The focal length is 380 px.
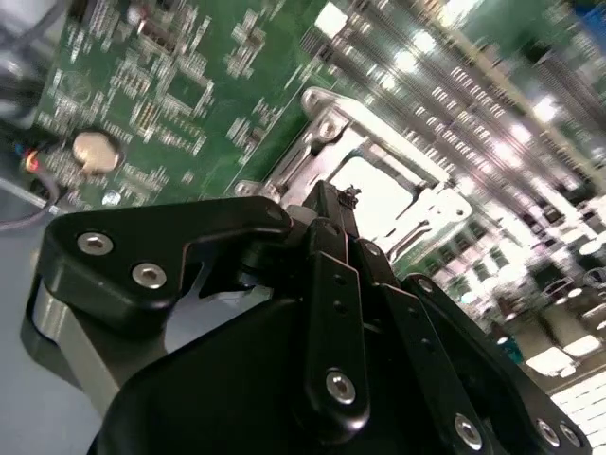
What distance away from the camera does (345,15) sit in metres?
0.126

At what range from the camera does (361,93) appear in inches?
6.18

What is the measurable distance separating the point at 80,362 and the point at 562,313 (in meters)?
0.247

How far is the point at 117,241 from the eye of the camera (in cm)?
7.5

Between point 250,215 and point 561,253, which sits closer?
point 250,215

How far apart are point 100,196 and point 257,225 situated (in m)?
0.129

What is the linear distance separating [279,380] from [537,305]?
21.9 cm

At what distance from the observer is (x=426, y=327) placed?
89 millimetres

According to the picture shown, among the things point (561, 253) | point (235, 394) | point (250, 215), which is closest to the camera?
point (235, 394)

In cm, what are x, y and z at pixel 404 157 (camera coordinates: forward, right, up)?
(17.3, 4.8, 3.1)

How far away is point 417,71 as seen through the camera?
0.493 ft

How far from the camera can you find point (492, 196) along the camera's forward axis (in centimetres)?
18.4

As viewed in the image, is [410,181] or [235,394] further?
[410,181]

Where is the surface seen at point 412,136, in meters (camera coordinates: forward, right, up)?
(0.167, 0.049, 0.039)

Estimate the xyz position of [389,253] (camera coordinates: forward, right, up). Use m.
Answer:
(0.200, 0.047, -0.015)

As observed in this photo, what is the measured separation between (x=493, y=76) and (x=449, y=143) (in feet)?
0.103

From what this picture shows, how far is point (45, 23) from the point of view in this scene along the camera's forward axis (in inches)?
6.29

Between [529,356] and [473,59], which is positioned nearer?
[473,59]

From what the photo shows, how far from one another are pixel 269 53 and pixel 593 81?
13.4 cm

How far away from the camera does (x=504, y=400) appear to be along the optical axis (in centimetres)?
8.4

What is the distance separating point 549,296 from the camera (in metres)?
0.223

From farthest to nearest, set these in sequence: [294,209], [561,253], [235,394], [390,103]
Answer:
[561,253]
[390,103]
[294,209]
[235,394]

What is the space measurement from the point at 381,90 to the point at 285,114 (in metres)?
0.042
